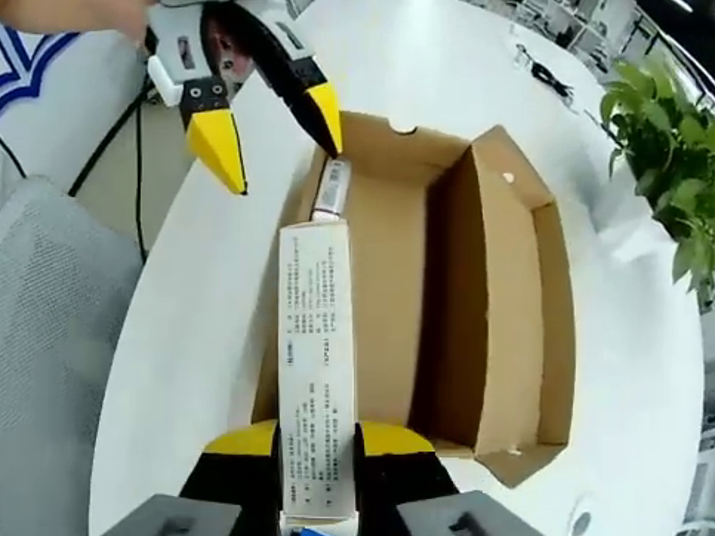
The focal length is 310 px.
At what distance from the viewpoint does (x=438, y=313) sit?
0.296m

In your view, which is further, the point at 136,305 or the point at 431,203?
the point at 431,203

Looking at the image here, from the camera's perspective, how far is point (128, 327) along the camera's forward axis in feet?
0.829

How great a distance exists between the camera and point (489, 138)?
0.291m

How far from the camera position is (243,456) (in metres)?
0.074

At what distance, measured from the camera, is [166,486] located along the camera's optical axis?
0.197 m

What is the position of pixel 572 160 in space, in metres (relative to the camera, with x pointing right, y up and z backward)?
(0.439, 0.219, -0.493)

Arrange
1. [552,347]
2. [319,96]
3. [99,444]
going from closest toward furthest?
[319,96] < [99,444] < [552,347]

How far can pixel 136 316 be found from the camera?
0.260m

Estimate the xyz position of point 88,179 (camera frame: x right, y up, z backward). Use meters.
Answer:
(-1.395, 0.504, -1.141)

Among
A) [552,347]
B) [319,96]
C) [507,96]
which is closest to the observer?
[319,96]

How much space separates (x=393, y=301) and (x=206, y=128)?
0.758 feet

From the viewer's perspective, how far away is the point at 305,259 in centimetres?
11.9

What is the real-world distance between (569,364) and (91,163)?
1985 millimetres

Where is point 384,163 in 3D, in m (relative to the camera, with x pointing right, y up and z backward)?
(0.032, 0.119, -0.343)

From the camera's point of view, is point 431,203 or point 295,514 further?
point 431,203

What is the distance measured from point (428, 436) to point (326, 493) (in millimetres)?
173

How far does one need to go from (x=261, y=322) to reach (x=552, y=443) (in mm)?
330

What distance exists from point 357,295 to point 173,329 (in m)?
0.185

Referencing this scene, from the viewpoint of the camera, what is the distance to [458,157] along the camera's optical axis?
314 millimetres

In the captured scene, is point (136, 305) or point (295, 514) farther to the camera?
point (136, 305)

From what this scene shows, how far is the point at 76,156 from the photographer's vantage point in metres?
1.031

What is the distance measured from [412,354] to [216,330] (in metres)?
0.188
